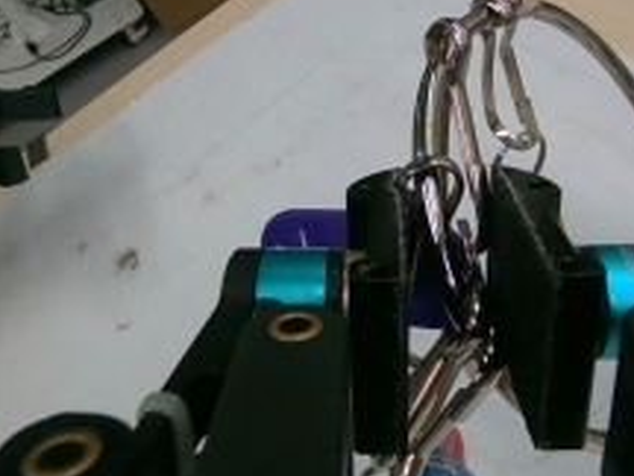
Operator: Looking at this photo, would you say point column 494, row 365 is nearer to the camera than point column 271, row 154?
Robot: Yes.
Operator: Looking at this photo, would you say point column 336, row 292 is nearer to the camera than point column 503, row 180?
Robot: Yes.
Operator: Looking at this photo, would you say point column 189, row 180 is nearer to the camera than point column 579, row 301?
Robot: No.
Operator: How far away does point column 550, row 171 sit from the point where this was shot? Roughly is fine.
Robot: 36 cm.
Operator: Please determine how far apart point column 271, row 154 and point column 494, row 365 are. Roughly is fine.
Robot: 39 cm.
